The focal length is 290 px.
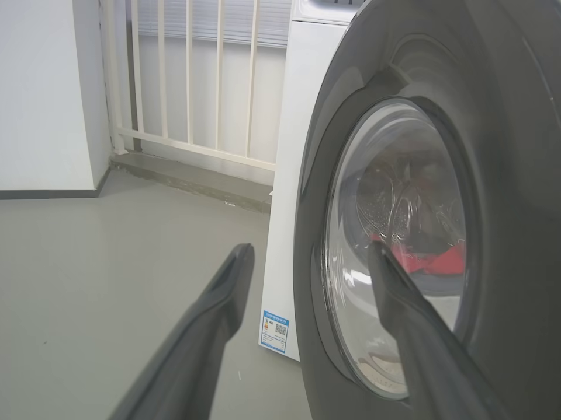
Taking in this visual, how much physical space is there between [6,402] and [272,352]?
0.53 meters

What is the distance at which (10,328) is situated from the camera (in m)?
0.73

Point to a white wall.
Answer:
[6, 93]

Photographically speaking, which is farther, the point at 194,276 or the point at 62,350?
the point at 194,276

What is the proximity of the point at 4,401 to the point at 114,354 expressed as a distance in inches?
7.80

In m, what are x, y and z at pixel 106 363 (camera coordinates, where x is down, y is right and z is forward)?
(0.341, -0.384, 0.661)

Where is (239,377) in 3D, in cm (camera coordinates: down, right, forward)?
(37.0, -9.0, 64.2)

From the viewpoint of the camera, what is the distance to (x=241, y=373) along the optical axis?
649 millimetres

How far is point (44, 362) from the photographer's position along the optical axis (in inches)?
25.79

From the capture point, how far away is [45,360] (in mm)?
660

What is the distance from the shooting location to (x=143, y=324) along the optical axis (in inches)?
30.13

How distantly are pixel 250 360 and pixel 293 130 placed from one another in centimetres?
53.6

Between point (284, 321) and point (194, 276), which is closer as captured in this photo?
point (284, 321)

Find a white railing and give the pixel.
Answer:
(190, 88)

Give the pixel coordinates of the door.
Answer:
(492,204)

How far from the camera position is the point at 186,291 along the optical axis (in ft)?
2.89

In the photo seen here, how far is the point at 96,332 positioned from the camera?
73.7 centimetres

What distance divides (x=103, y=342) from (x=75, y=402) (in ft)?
0.48

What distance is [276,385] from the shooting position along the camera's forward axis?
24.66 inches
